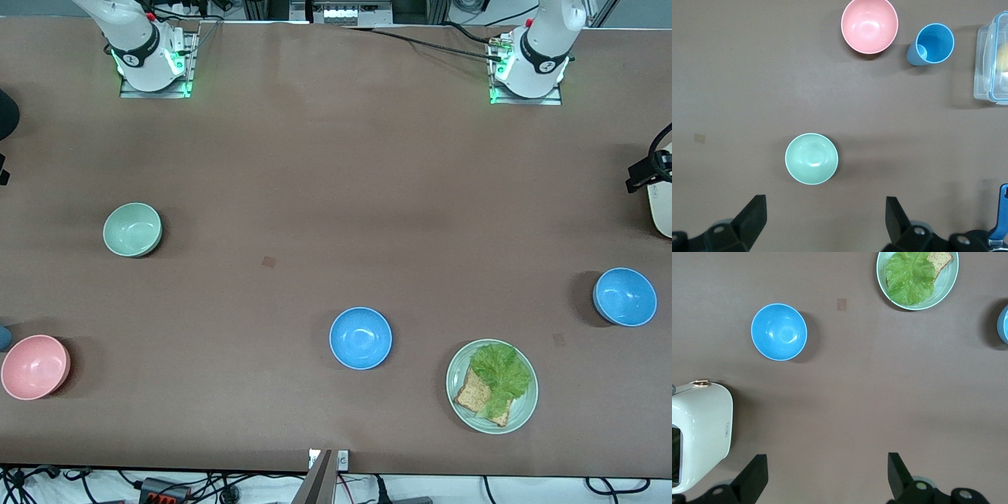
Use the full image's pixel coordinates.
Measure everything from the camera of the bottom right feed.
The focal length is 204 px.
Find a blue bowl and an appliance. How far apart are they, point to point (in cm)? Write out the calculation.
Blue bowl: at (779, 332), depth ~ 52.5 cm
Appliance: at (701, 431), depth ~ 44.4 cm
Difference in the image plane ~ 27.8 cm
Depth difference = 52.5 - 44.4 = 8.1 cm
Straight-line distance = sqrt(difference in the image plane**2 + depth difference**2) = sqrt(27.8**2 + 8.1**2) = 29.0 cm
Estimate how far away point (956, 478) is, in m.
0.618
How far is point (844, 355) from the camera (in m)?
0.548
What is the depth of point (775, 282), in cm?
51.3
